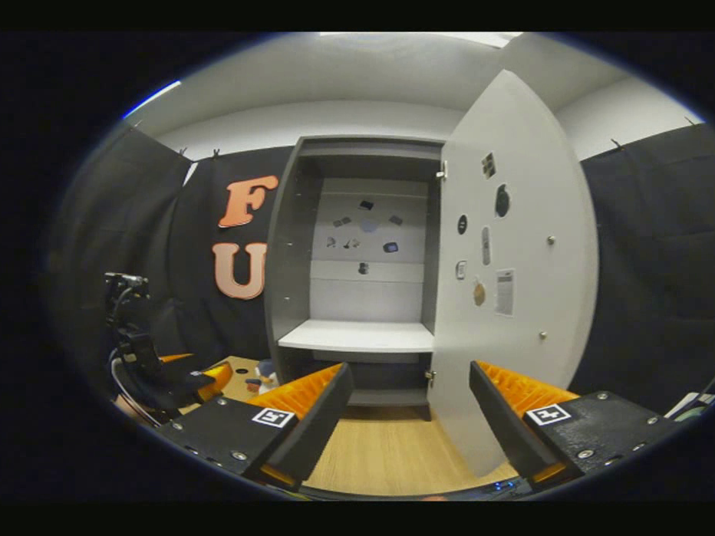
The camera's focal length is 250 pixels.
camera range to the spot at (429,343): 22 inches.
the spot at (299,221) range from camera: 27 inches.
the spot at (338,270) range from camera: 34 inches.
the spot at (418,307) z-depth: 33 inches.
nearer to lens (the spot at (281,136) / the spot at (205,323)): The spot at (205,323).
